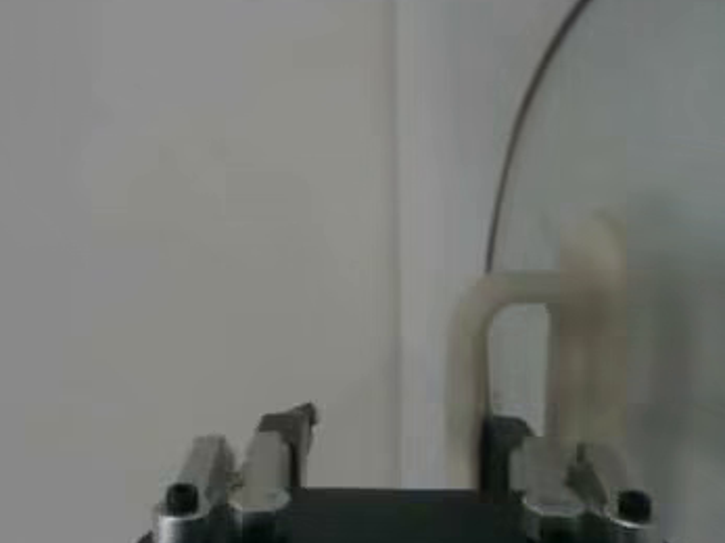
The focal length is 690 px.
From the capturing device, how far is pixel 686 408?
0.211 metres

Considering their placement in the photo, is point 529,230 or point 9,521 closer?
point 529,230

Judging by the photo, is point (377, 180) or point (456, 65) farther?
point (377, 180)

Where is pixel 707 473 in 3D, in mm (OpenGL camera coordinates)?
(103, -60, -204)

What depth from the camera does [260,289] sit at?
0.559 meters

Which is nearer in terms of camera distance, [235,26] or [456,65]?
[456,65]

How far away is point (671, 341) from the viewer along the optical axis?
21.5 cm

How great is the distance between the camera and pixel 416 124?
0.485 metres

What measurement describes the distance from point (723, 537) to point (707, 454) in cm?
2.4

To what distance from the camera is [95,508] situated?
0.562 m

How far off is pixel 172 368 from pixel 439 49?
32.4 cm

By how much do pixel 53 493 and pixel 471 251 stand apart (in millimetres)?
400

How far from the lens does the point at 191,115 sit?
0.537m

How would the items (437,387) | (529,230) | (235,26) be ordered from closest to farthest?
1. (529,230)
2. (437,387)
3. (235,26)

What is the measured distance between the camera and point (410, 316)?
0.538 meters

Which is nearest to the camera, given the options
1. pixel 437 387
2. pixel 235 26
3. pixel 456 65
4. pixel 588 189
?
pixel 588 189

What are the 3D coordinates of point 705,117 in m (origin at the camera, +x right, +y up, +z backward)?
(0.097, 0.043, -0.192)

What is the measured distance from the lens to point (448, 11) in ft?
1.311

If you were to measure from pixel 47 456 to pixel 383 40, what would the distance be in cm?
42.9

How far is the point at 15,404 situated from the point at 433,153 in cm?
38.2

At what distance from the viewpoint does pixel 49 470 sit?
1.818 ft

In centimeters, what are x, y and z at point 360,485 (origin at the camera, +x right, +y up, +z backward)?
(-0.2, -18.2, -59.0)

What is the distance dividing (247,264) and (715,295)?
40.9 centimetres
